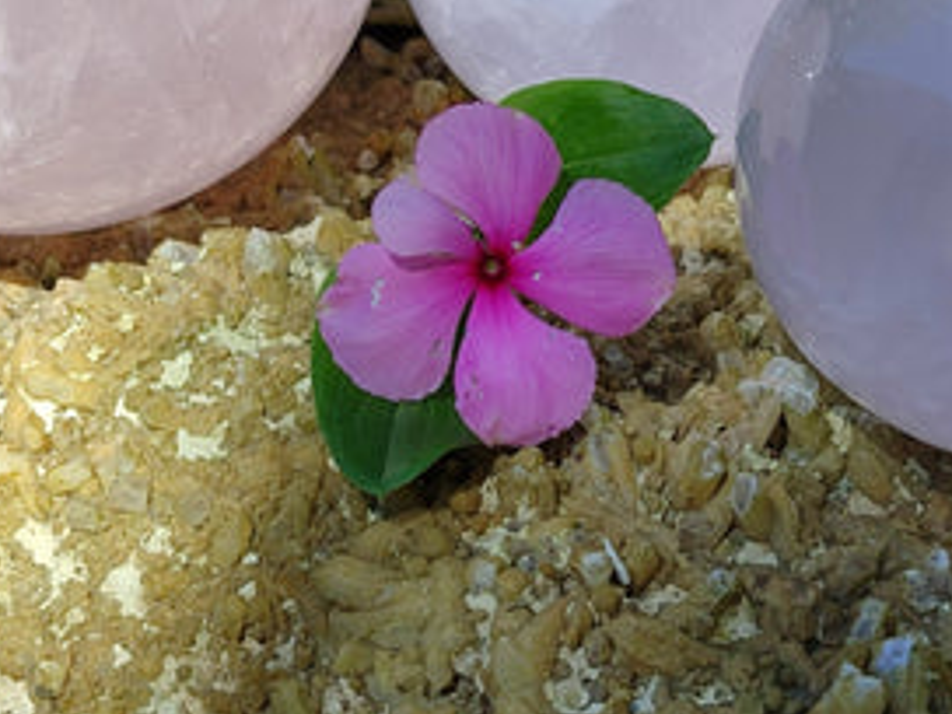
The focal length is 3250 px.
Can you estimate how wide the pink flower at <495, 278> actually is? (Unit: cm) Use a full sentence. Edge to edge, the pink flower at <495, 278> spans 3.8 cm.
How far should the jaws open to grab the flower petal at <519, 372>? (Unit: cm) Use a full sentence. In reality, the flower petal at <519, 372> is 1.8 cm wide.
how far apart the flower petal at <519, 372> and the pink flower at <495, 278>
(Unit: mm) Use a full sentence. Measured in 3D, the distance from the flower petal at <519, 372> to the pink flower at <495, 278> is 11 mm.
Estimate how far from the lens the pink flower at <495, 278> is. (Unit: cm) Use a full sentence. Looking through the camera, the pink flower at <495, 278> is about 36.6 cm away.
